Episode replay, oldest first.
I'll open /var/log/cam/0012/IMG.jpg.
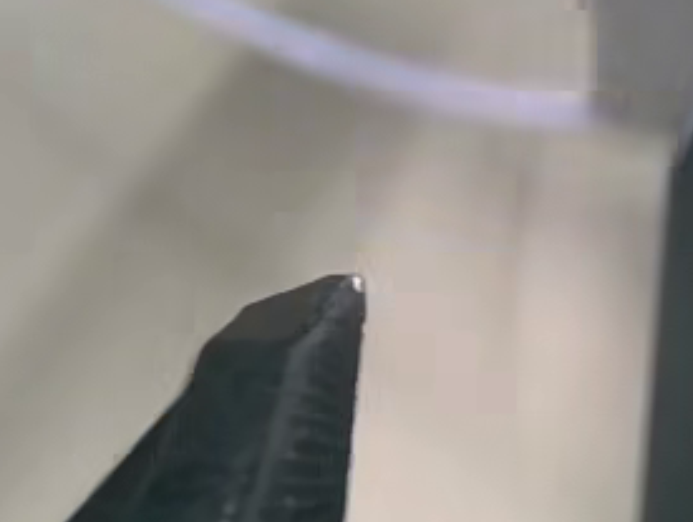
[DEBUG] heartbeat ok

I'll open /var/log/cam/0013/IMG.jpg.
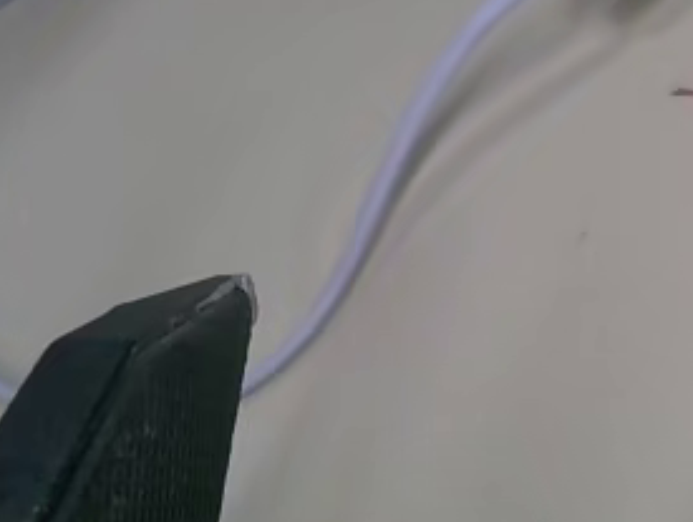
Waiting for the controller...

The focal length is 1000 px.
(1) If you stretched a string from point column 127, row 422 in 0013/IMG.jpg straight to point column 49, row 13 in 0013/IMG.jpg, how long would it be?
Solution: 22.1cm
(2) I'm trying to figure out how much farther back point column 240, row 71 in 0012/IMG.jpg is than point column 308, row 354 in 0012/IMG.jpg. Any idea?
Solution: 21.4cm
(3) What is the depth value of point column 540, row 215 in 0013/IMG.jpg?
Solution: 21.4cm
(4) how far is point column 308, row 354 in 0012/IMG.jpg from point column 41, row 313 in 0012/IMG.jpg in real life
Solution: 14.7cm
